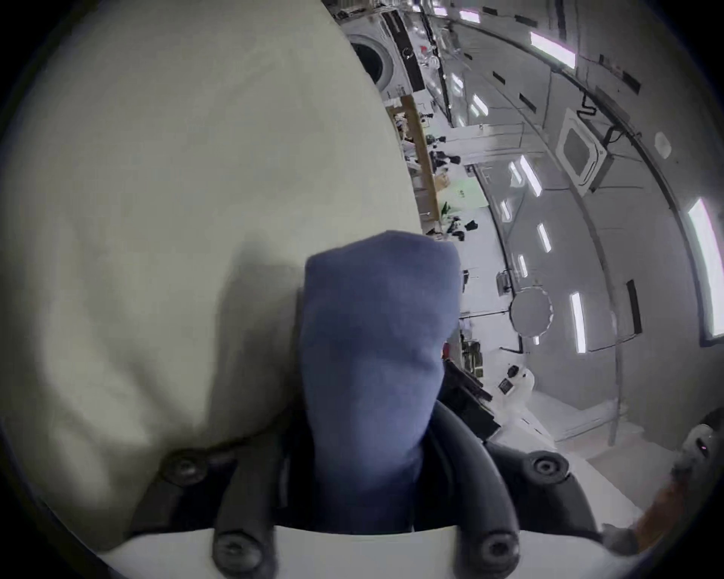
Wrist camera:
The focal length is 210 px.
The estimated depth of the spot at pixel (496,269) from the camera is 6.8 m.
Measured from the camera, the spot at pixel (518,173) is 6.0 m away.
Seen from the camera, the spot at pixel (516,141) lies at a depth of 4.4 m.
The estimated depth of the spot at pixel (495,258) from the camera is 6.9 m.
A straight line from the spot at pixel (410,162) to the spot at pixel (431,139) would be 1.3 m long.
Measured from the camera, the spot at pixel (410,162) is 3.9 m away.
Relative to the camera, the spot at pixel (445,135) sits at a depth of 5.1 m.
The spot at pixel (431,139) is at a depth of 4.3 m.
